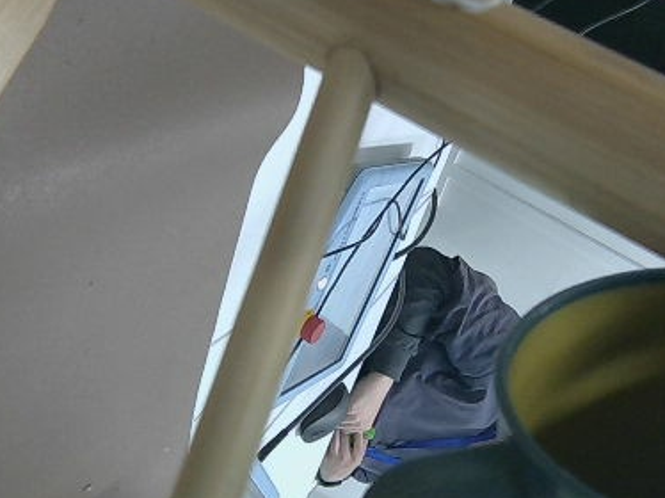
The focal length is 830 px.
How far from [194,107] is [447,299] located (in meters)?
1.275

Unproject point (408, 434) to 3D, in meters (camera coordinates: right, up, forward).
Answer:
(0.147, -0.361, 1.594)

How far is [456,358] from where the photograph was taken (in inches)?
61.38

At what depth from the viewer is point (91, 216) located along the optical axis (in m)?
0.318

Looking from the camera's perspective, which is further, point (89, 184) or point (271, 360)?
point (89, 184)

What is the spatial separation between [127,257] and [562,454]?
0.242m

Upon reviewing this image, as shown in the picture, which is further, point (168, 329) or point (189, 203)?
point (168, 329)

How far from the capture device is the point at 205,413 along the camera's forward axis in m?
0.114

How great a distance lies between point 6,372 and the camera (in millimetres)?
324

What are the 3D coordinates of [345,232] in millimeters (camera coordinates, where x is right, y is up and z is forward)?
(13, 17, 830)

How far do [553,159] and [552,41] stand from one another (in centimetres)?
1.8

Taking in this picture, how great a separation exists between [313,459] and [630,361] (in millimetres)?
1322

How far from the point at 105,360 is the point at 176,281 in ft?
0.165

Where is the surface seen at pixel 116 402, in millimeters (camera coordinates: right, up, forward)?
(-109, -78, 420)

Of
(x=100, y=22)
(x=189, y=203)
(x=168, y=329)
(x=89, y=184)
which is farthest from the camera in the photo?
(x=168, y=329)

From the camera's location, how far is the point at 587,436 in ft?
0.507

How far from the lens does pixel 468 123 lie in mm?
130

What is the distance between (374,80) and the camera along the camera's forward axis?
136 mm

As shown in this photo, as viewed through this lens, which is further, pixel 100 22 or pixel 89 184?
pixel 89 184

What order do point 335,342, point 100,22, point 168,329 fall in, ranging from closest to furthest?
point 100,22, point 168,329, point 335,342

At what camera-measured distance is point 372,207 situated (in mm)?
867

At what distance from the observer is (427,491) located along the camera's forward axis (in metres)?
0.123

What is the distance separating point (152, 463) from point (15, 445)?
0.503 ft
